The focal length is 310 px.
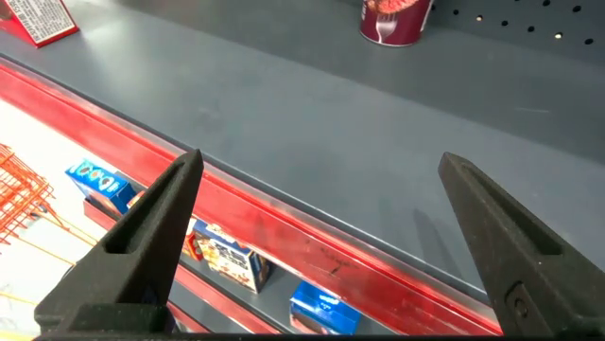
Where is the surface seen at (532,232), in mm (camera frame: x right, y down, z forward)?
(65, 18, 85)

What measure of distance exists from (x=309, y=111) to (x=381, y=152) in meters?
0.066

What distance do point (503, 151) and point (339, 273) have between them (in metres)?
0.145

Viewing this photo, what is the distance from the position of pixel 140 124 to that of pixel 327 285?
17.5 cm

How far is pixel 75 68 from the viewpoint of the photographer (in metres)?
0.272

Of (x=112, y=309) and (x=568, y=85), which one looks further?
(x=568, y=85)

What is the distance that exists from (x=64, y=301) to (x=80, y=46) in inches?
12.69

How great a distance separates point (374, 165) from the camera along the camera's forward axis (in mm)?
204

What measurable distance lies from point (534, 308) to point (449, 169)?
56 mm

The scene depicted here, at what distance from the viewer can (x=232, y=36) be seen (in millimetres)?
320

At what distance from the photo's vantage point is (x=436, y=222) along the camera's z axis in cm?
17.4

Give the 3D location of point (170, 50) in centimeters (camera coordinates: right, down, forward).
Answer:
(-12.6, -11.5, 29.8)

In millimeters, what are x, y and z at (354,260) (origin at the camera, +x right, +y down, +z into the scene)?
(29, 49, 165)

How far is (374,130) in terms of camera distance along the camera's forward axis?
0.748ft

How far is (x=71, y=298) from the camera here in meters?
0.064

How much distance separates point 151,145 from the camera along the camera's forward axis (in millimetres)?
214

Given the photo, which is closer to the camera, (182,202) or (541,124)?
(182,202)

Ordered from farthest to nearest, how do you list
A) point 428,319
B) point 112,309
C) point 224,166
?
point 224,166 → point 428,319 → point 112,309

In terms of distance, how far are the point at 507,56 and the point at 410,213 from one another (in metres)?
0.241

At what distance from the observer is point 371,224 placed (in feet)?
0.566

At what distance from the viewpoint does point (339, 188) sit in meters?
0.191

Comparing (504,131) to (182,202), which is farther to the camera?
(504,131)

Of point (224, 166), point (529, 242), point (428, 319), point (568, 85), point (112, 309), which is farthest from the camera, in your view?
point (568, 85)
